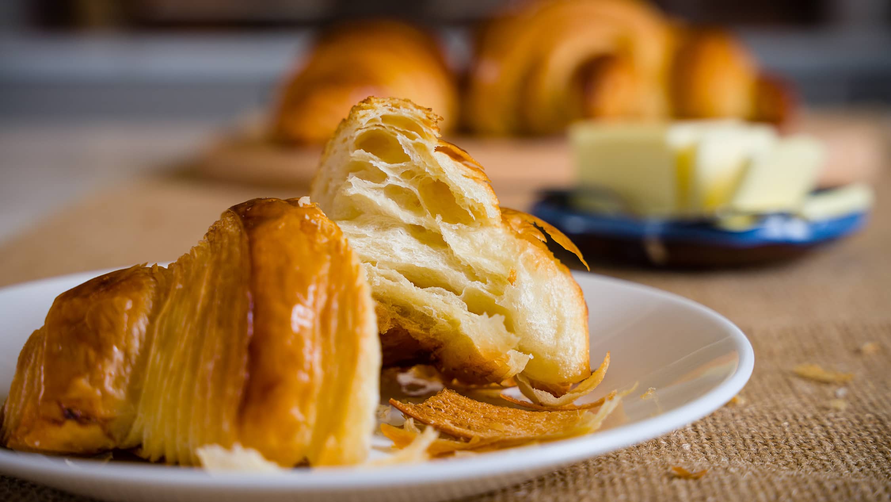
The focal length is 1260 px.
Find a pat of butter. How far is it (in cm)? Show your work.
Position in the image: (697, 166)
Edge pixels: (575, 159), (816, 173)
Size in pixels = sqrt((816 - 575)**2 + (173 - 159)**2) = 241 px
Actual size ~ 9.7 cm
Depth = focal length * actual size / size in pixels = 1260 * 9.7 / 241 = 50.7 cm
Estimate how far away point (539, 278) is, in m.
0.34
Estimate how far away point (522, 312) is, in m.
0.33
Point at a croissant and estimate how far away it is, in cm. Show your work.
Position in the image: (450, 253)
Edge pixels: (340, 125), (562, 389)
Size in pixels = sqrt((562 - 340)**2 + (389 - 125)**2) = 345 px
Actual size ~ 9.1 cm
Depth = focal length * actual size / size in pixels = 1260 * 9.1 / 345 = 33.2 cm
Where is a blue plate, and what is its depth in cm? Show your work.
Position in the image: (690, 236)
Edge pixels: (532, 212), (858, 228)
Size in pixels = sqrt((858 - 532)**2 + (228 - 212)**2) = 326 px
Actual size ~ 12.1 cm
Depth = focal length * actual size / size in pixels = 1260 * 12.1 / 326 = 46.8 cm
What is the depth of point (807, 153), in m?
0.51
